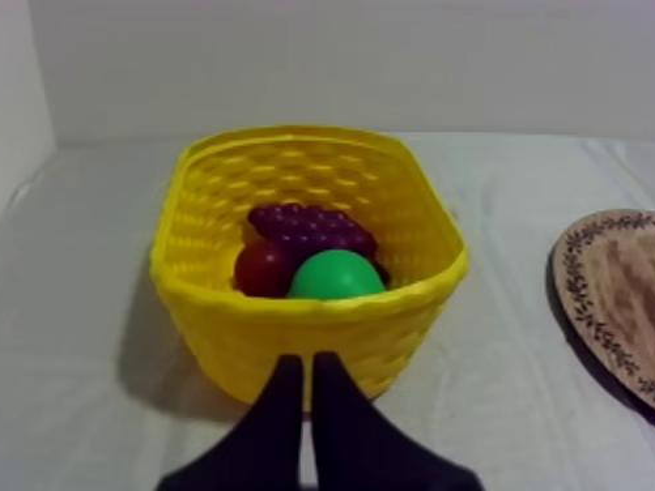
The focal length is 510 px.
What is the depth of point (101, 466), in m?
0.290
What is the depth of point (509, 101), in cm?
65.8
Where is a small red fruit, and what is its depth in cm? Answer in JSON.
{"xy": [262, 270], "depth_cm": 38.6}
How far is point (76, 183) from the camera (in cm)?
61.3
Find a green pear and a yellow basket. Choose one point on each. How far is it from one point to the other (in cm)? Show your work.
Green pear: at (335, 277), depth ≈ 34.4 cm
Yellow basket: at (212, 209), depth ≈ 43.3 cm
Offset across the image ≈ 11.2 cm
Depth offset = 43.3 - 34.4 = 8.9 cm
Straight-line distance = sqrt(offset across the image^2 + depth offset^2) = sqrt(11.2^2 + 8.9^2) = 14.3 cm
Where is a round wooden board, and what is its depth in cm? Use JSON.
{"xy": [647, 316], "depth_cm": 36.0}
